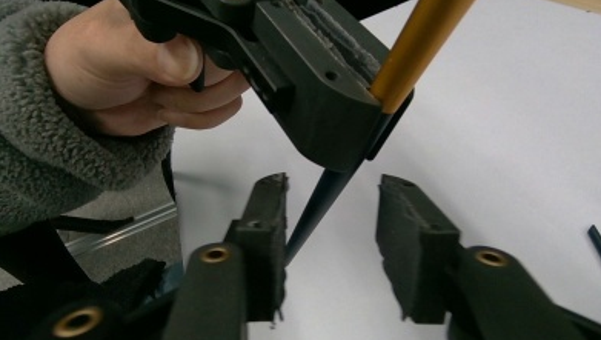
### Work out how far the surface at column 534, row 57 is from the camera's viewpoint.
352 mm from the camera.

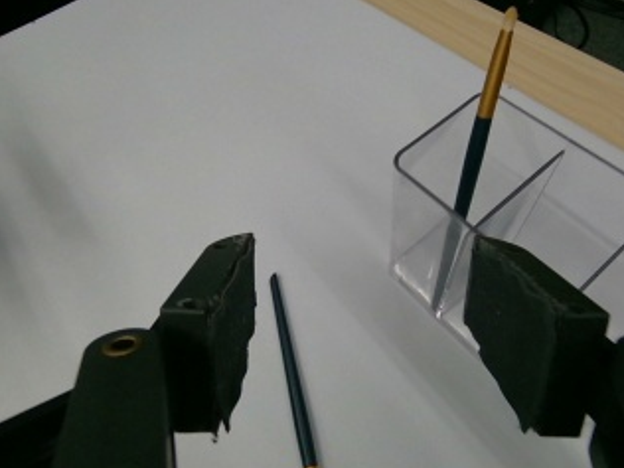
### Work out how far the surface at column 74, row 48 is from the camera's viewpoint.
422 mm from the camera.

